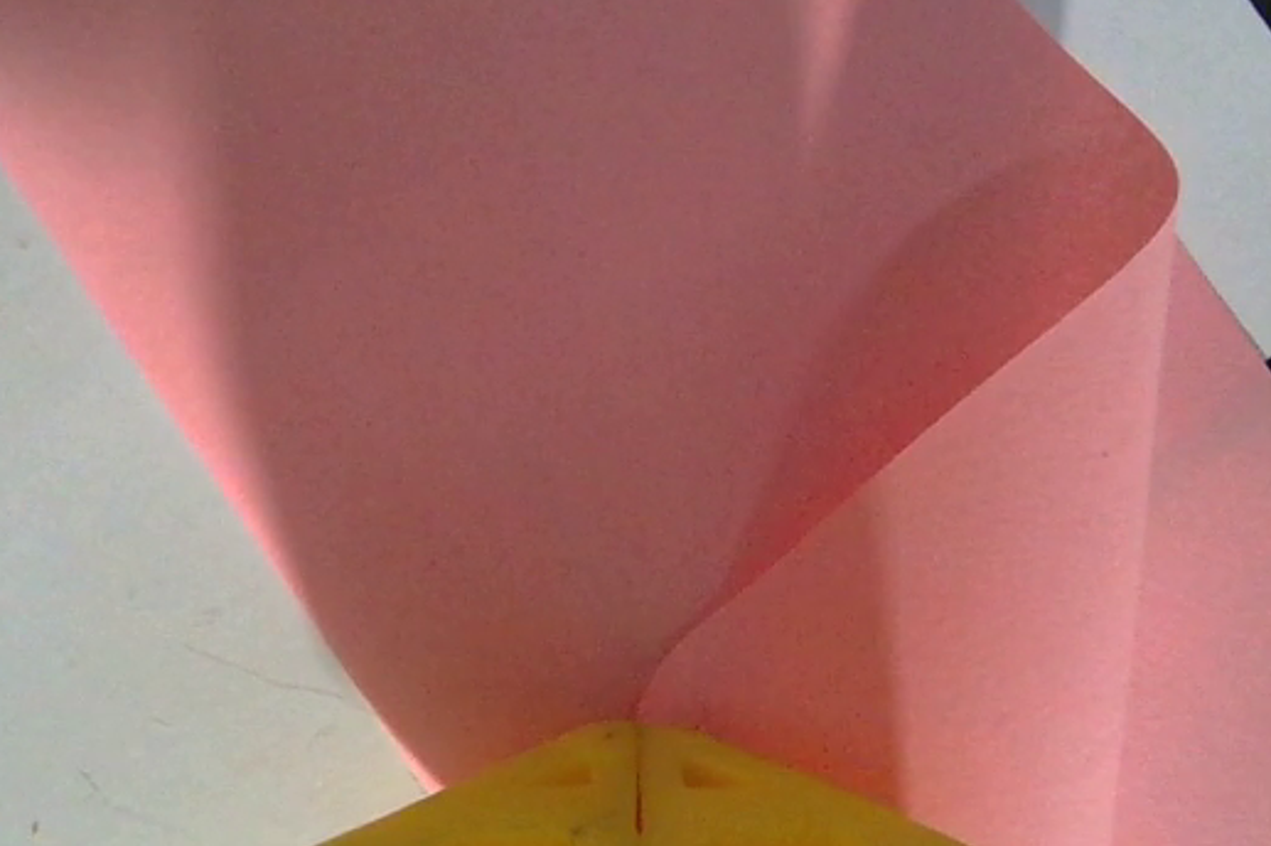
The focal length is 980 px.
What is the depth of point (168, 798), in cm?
9.1
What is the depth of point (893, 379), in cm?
10.0
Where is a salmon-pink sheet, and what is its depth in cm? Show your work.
Pixel: (679, 320)
Edges: (332, 646), (1120, 104)
Size in pixels = √((1120 − 332)² + (646 − 104)²) = 956 px
True size ≈ 10.1 cm
Depth = focal length × true size ÷ size in pixels = 980 × 10.1 ÷ 956 = 10.4 cm
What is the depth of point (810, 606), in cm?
9.5
